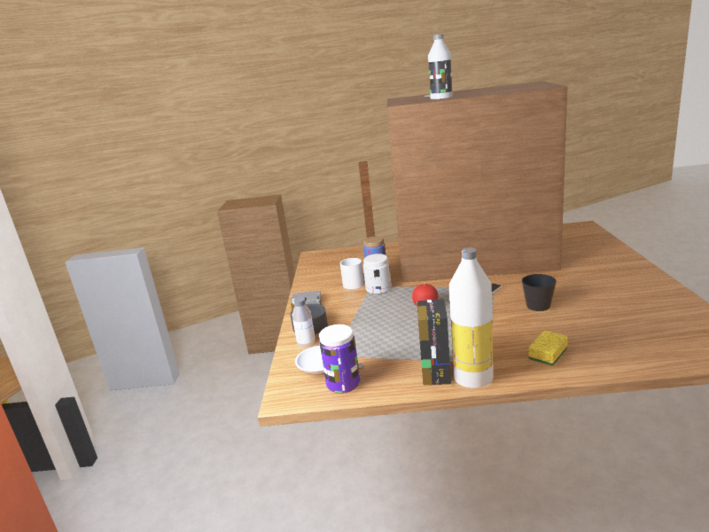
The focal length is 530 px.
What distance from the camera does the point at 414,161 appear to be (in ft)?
5.158

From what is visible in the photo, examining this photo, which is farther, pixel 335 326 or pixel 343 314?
pixel 343 314

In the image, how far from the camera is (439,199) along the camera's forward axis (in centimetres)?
161.1

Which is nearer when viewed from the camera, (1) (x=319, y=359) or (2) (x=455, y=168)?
(1) (x=319, y=359)

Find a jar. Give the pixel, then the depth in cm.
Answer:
(377,274), 163.1 cm

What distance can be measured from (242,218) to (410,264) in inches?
54.11

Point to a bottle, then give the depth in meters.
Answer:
(303, 324), 1.381 meters

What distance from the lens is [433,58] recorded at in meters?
1.534

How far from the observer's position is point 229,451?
235.4 cm

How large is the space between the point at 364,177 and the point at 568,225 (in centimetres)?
118.6

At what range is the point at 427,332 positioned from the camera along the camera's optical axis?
1.143 m

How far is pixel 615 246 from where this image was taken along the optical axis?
1797 millimetres

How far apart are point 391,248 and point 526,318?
2.363 feet

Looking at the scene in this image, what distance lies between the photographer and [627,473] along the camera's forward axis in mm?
1989

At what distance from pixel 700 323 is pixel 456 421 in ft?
4.149

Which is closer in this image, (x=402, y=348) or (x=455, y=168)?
(x=402, y=348)

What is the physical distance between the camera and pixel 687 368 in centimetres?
114.4

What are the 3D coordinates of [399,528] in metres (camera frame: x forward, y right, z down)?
(1.876, 0.160, 0.937)

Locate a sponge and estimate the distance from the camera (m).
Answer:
(548, 348), 1.219 m

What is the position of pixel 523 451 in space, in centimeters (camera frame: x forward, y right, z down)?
(215.1, 69.0, 75.9)
